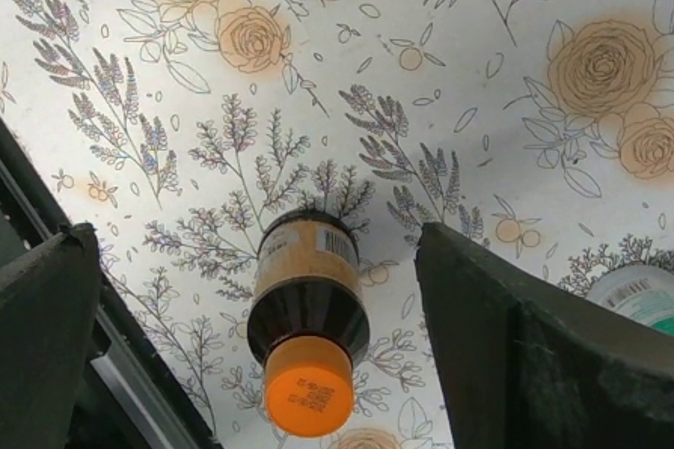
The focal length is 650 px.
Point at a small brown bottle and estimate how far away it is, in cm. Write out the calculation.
Position in the image: (305, 326)
Endpoints: (248, 323), (367, 323)
Apparent size = 367 - 248 = 119 px
True size: about 4.2 cm
Distance from the camera = focal length * true size / apparent size = 650 * 4.2 / 119 = 22.9 cm
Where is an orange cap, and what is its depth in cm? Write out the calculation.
Position in the image: (309, 366)
Endpoints: (309, 336), (309, 436)
Apparent size = 436 - 336 = 100 px
True size: about 3.1 cm
Distance from the camera = focal length * true size / apparent size = 650 * 3.1 / 100 = 20.1 cm
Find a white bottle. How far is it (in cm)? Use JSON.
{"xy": [638, 291], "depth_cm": 27.0}
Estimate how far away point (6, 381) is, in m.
0.10
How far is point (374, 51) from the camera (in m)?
0.26
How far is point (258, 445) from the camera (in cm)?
33.5
